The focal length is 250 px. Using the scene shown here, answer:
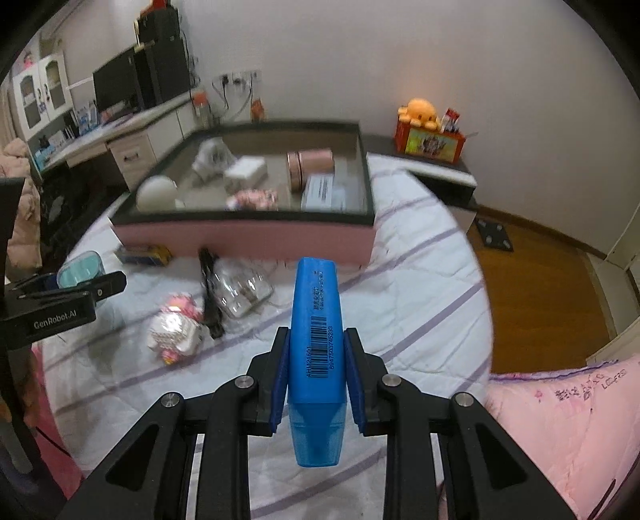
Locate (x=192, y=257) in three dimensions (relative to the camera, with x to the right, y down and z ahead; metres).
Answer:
(-0.127, -0.017, 0.233)

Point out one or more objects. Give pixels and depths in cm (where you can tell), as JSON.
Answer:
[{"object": "barcode label", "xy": [315, 320], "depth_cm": 11.1}, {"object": "pink cylinder", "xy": [310, 161], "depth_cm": 25.8}, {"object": "clear jar", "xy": [242, 291]}, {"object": "pink-and-white packet", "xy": [175, 332], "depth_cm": 16.0}]

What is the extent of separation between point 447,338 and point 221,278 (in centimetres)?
19.7

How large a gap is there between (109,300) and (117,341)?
0.056 m

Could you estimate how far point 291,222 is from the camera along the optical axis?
191mm

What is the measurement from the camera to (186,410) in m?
0.064

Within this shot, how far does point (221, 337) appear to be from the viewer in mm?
181

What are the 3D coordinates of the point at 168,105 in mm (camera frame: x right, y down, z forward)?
(-708, -813, 824)

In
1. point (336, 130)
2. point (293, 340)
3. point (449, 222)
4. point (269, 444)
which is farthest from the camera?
point (336, 130)

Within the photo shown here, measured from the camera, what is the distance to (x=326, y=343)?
0.105 meters

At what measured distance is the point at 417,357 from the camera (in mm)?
168

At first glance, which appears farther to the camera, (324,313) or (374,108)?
(374,108)

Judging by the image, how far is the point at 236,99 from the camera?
107.2 centimetres

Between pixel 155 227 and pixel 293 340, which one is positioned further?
pixel 155 227

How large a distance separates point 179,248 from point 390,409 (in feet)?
0.775

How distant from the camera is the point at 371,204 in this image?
19.2cm

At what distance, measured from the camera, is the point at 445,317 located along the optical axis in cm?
18.7

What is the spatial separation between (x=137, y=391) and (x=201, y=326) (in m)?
0.083
